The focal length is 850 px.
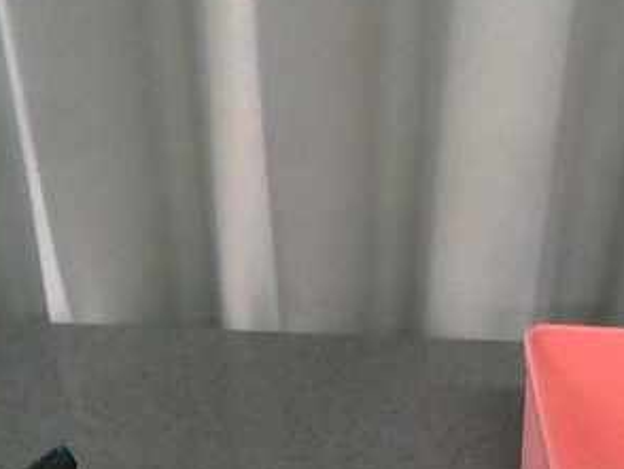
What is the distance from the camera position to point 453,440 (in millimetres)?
558

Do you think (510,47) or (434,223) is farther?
(434,223)

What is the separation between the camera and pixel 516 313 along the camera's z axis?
2.194 feet

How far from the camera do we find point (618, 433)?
0.510 meters

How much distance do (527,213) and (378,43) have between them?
16.5 cm

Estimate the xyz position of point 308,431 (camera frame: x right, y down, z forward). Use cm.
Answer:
(-0.2, 13.5, 57.0)

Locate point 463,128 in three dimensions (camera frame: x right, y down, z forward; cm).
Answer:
(10.9, -7.6, 60.7)

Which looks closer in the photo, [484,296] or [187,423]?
[187,423]

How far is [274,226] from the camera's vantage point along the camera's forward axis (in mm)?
633

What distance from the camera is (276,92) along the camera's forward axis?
585mm

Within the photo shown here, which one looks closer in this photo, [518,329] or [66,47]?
[66,47]

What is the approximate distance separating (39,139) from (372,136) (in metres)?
0.240

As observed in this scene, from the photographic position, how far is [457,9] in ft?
1.880

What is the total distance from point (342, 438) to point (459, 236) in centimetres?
18.5

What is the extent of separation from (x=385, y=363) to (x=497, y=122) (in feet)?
0.656

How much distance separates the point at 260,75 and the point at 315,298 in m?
0.193

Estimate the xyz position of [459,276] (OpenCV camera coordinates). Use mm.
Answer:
(117, 34, 665)

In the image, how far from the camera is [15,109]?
60.6cm

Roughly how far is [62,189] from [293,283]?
18.7 centimetres

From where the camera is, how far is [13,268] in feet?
2.401

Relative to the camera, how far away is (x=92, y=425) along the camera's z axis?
0.579 metres
